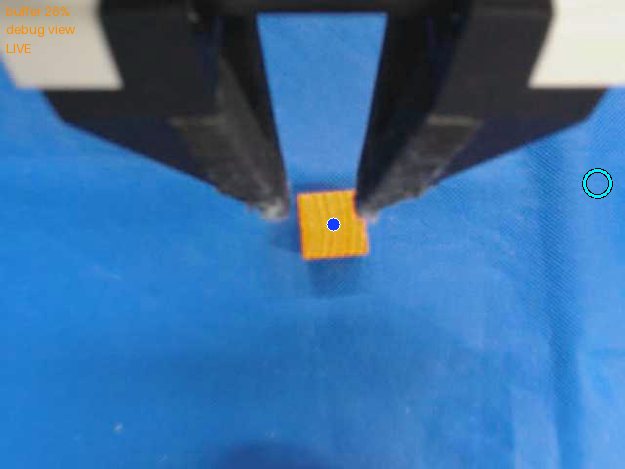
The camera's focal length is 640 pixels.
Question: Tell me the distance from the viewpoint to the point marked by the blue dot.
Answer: 9.4 inches

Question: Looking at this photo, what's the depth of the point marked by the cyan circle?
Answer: 10.4 inches

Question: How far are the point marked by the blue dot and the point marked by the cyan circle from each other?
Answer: 4.5 inches

